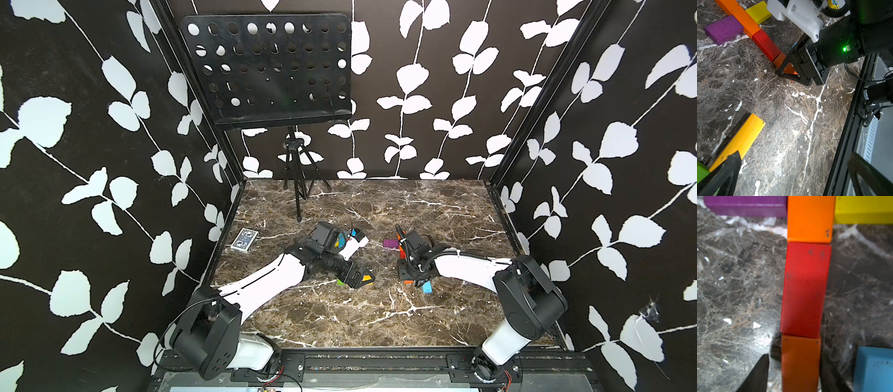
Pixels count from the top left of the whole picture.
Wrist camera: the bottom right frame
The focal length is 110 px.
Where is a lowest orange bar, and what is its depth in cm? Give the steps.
Pixel: (800, 376)
Edges: (781, 363), (819, 364)
Apparent span = sqrt((819 - 781)^2 + (364 - 363)^2) = 38 px
Real span: about 2.8 cm
Depth = focal length * real span / apparent span = 110 * 2.8 / 38 = 8.1 cm
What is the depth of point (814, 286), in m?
0.07
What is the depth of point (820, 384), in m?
0.10
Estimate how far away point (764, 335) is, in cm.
10.1
